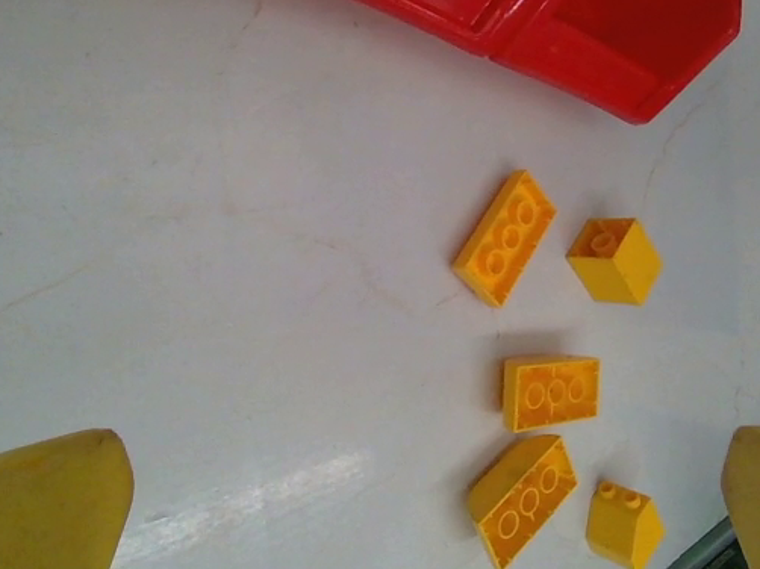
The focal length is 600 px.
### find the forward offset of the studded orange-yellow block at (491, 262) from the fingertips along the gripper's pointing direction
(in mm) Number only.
191

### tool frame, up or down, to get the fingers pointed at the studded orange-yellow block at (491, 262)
down

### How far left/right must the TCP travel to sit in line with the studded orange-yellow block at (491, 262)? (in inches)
1.3 to the right

